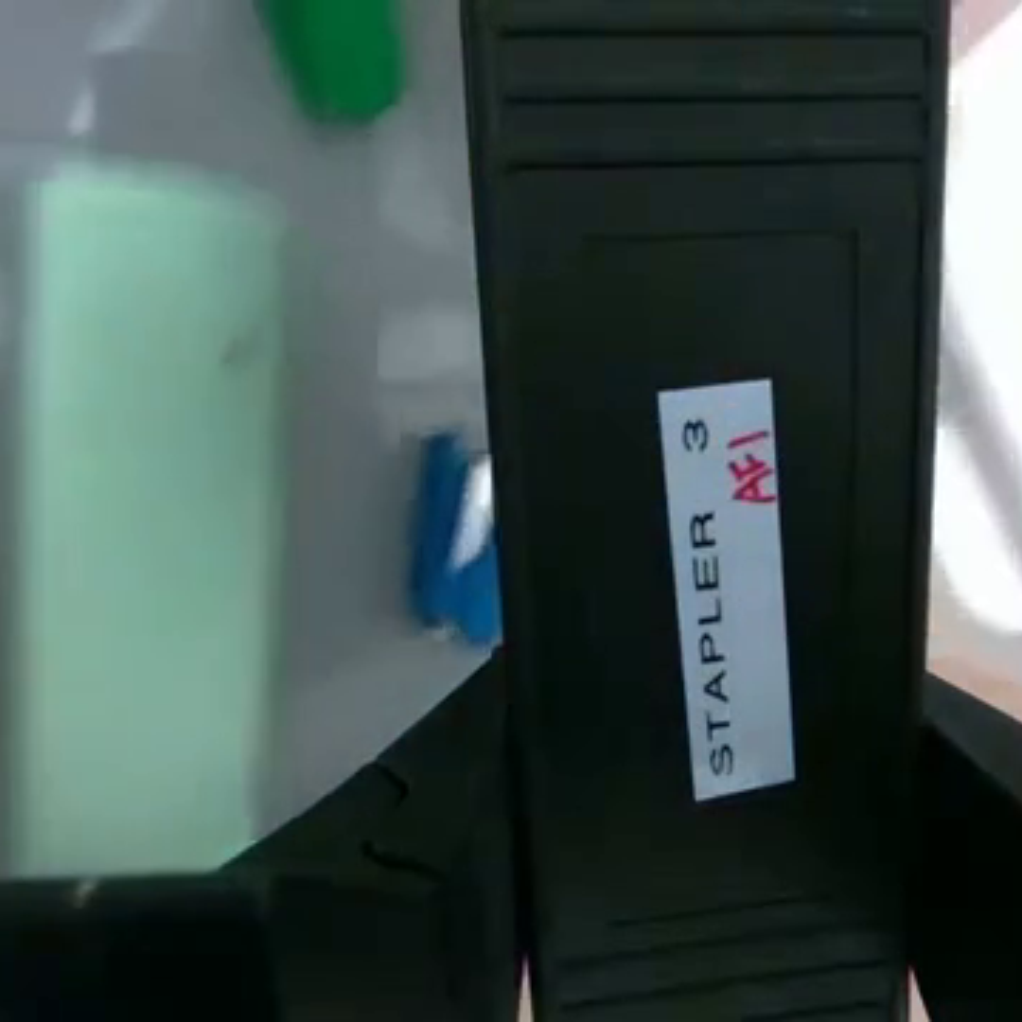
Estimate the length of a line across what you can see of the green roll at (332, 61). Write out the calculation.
Physical size ≈ 2.1 cm
Endpoints: (279, 61), (401, 61)
Size in pixels = 401 − 279 = 122 px
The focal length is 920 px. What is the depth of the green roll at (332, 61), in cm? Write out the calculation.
Depth = focal length × physical size / size in pixels = 920 × 2.1 / 122 = 15.8 cm
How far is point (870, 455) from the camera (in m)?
0.077
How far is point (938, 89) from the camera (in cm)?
7.1
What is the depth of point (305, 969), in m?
0.043
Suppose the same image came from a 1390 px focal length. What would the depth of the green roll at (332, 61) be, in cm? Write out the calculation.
Depth = focal length × physical size / size in pixels = 1390 × 2.1 / 122 = 23.9 cm
